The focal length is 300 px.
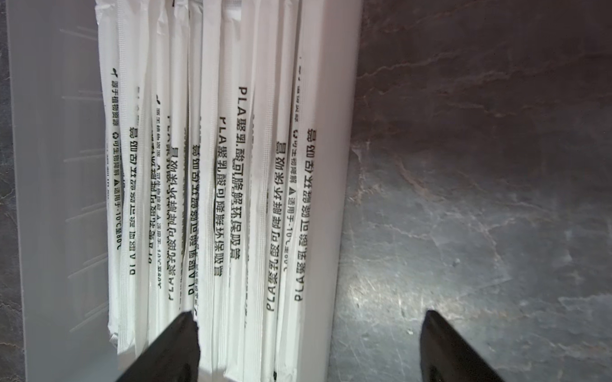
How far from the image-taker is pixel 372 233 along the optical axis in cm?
16.7

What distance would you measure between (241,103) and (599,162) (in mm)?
169

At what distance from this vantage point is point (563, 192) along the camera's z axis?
0.447 feet

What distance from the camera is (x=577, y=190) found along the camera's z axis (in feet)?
0.441

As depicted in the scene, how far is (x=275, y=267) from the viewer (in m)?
0.178

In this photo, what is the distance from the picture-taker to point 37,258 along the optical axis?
0.182 meters

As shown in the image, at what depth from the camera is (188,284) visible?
208 mm

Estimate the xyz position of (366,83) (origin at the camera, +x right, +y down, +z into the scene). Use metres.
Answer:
(0.031, -0.052, 0.153)

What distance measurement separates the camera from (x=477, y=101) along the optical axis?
139 mm

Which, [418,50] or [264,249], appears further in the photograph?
[264,249]

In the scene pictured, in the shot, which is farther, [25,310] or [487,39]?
[25,310]

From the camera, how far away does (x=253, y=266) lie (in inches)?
7.00

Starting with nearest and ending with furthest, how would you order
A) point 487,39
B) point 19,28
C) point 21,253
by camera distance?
point 487,39 → point 19,28 → point 21,253

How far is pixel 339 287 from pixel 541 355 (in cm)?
9.9

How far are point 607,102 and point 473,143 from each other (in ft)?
0.172

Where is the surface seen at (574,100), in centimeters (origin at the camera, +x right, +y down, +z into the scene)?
(11.6, -3.7, 12.8)

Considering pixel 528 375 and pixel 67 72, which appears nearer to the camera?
pixel 528 375

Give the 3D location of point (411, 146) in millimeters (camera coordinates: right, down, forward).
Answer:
(53, -21, 152)

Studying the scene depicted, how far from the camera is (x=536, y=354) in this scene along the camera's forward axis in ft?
0.504

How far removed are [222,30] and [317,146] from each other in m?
0.084

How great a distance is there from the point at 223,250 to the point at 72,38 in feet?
0.503

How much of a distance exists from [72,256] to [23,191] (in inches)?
2.03

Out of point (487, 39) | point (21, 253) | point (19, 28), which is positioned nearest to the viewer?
point (487, 39)
